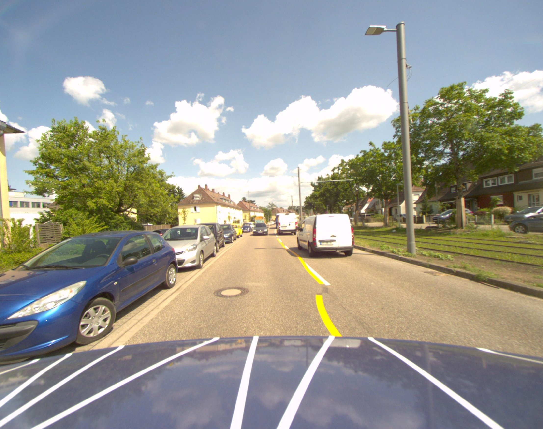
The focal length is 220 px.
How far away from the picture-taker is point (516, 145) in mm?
14118

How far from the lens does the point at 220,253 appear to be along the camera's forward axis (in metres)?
11.9

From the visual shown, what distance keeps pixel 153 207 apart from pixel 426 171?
80.8 ft

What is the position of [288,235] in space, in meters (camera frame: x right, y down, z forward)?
(1.91, 2.60, 26.81)

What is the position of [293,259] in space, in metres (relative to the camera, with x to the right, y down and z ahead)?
(0.95, 2.03, 10.04)

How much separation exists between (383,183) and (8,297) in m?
35.4

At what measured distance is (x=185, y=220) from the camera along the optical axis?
49983mm

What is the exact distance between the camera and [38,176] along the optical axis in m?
15.1

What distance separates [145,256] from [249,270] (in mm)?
4041

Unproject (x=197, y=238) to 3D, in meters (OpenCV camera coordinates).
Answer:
(-3.08, 0.97, 8.90)

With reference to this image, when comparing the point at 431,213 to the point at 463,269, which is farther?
the point at 431,213

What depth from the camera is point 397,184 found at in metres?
26.5

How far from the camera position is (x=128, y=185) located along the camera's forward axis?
645 inches

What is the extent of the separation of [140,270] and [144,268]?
0.75 feet

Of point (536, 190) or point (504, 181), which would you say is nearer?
point (536, 190)

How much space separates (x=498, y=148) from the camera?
14200mm

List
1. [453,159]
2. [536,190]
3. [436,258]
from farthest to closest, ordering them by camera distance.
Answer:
[536,190]
[453,159]
[436,258]

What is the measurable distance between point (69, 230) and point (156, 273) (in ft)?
43.3

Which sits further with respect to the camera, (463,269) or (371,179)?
(371,179)

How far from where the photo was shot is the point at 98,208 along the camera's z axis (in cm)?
1568

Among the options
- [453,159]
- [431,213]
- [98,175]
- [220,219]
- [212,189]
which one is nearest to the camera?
[98,175]

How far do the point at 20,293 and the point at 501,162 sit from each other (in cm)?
2055

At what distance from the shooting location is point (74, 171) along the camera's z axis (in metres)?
13.7
